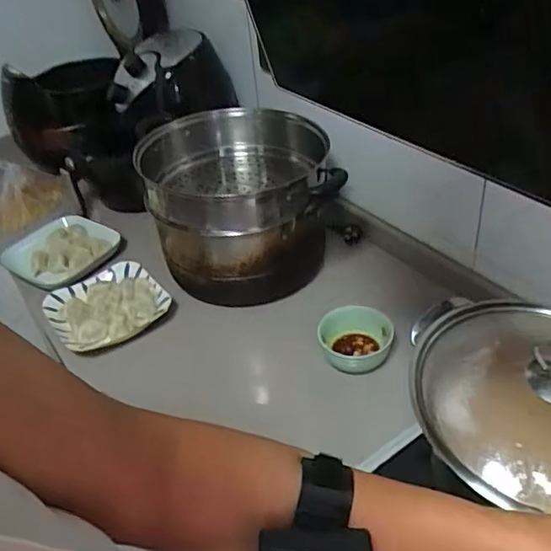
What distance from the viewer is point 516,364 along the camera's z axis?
0.641 metres

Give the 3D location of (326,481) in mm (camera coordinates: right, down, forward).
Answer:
(35, 141, 398)

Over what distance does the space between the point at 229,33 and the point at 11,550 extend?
1096mm

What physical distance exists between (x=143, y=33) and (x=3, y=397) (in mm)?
1241

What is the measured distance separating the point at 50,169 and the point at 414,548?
120.3 cm

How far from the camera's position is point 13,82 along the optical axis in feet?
4.217

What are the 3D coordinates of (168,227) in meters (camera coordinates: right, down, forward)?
(-0.163, -0.072, 0.884)

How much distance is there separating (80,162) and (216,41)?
0.383 metres

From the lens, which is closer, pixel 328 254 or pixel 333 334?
pixel 333 334

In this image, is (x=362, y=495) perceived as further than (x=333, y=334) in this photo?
No

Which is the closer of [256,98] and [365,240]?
[365,240]

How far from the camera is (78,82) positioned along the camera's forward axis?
1249mm

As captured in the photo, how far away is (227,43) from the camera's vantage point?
119.2 centimetres

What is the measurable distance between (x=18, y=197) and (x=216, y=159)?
45.8cm

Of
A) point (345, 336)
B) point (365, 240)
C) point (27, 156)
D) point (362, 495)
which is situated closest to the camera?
point (362, 495)

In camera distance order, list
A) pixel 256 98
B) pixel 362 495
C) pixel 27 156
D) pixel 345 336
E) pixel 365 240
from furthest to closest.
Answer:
pixel 27 156 → pixel 256 98 → pixel 365 240 → pixel 345 336 → pixel 362 495

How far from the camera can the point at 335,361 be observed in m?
0.818

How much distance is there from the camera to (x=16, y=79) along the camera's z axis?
1280 mm

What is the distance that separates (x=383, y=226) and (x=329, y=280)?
0.480 feet

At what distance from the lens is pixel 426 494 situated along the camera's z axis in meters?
0.404

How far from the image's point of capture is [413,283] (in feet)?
3.388

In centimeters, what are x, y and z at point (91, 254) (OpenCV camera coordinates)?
(-34.7, -4.1, 109.9)

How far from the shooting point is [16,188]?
1219 mm
